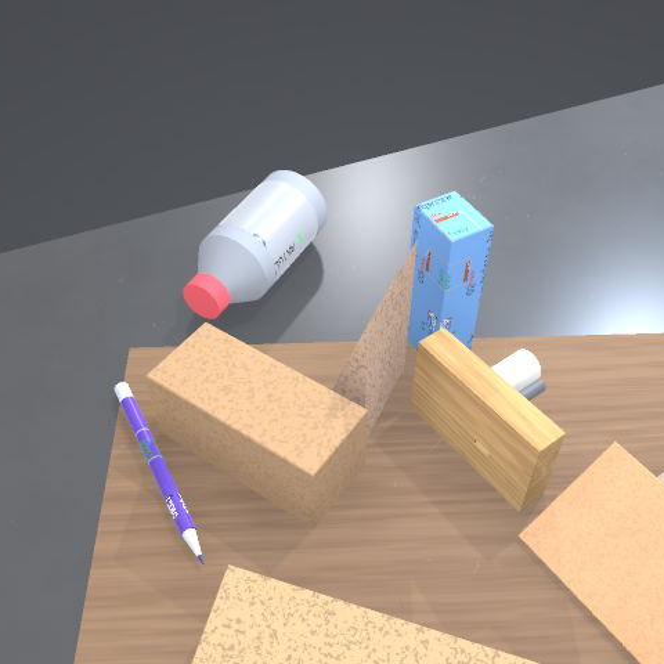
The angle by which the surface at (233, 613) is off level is 10 deg.
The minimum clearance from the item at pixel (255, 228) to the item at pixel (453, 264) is 9.4 centimeters.
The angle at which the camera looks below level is 47 deg.
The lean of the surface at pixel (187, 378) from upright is 90 deg.
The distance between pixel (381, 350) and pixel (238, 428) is 9.3 centimeters.
